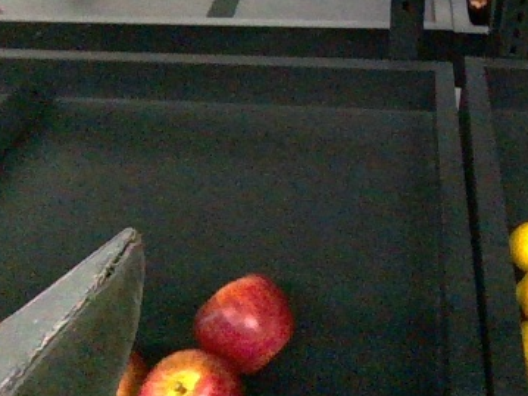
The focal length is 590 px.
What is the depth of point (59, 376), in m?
0.074
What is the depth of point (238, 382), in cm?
46.2
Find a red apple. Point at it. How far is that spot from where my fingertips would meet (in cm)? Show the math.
Where the fingertips would meet: at (381, 255), depth ≈ 10.0 cm
Red apple: at (244, 321), depth ≈ 49.0 cm
Ahead = object depth - fingertip depth = 49.0 - 10.0 = 39.0 cm
Right of the fingertips ≈ -8.4 cm
Down from the fingertips ≈ 14.3 cm
Straight-line distance = sqrt(ahead^2 + right^2 + down^2) = sqrt(39.0^2 + (-8.4)^2 + 14.3^2) = 42.4 cm
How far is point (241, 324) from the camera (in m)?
0.488
